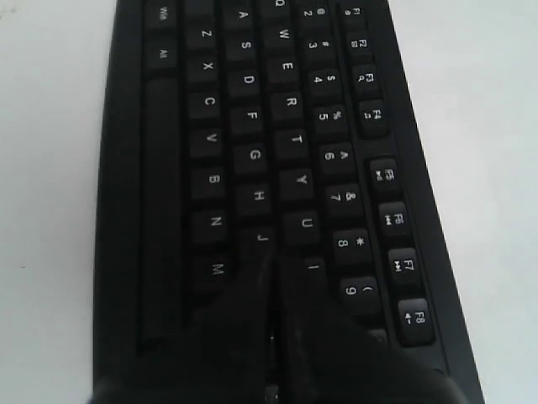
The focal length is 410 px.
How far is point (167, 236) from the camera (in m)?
0.168
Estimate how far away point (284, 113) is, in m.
0.185
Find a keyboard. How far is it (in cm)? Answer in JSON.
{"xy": [253, 126], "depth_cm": 18.3}
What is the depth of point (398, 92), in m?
0.190
